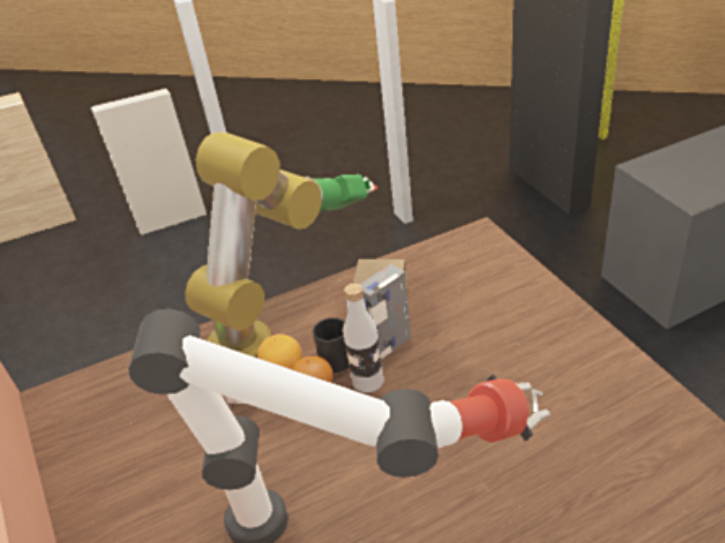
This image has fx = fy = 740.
(1) Give me the direct distance from the bottle at (362, 342) to the surface at (406, 495). In feet, please. A rough figure will do.
Solution: 1
(2) What's the spatial distance between the box at (388, 307) and the surface at (513, 290) in feet? A rough figure will do.
Solution: 1
(3) At what distance from the camera does the box at (388, 307) appear in feet? A rough figure will do.
Solution: 5
(4) Let me know the depth of the surface at (406, 495). In feet, please. A rough figure will do.
Solution: 4
(5) How far away from the viewer does the bottle at (362, 342) sit in feet? A rough figure will do.
Solution: 4
(6) Who is nearer to the camera, the surface at (513, 290) or the surface at (636, 362)?
Solution: surface at (636, 362)
